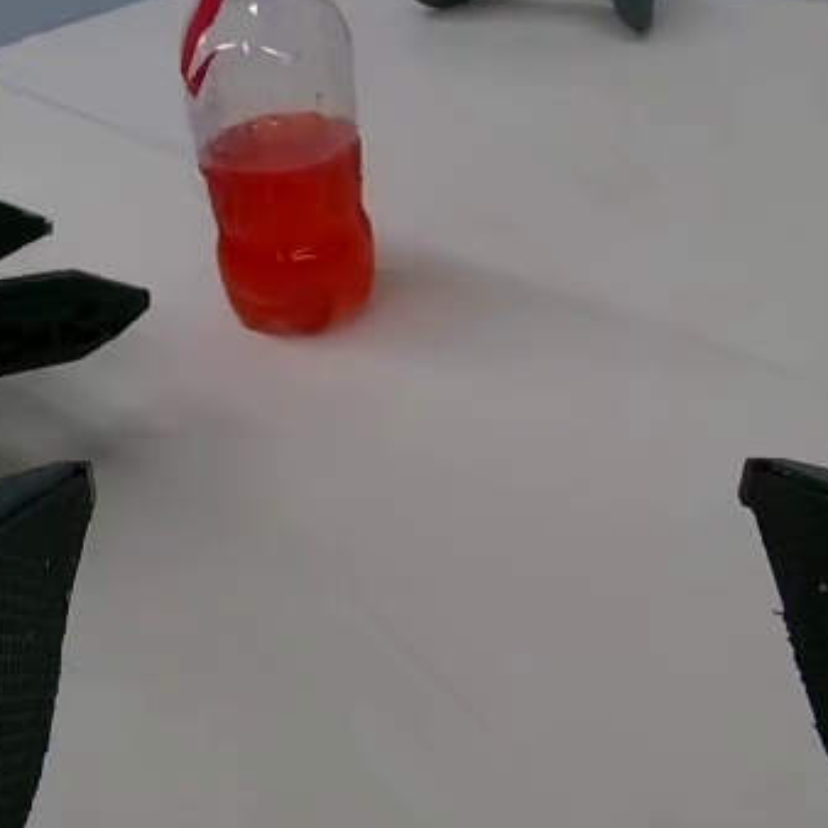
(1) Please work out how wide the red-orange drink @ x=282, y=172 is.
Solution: 5.1 cm.
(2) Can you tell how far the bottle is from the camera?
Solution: 30.7 cm.
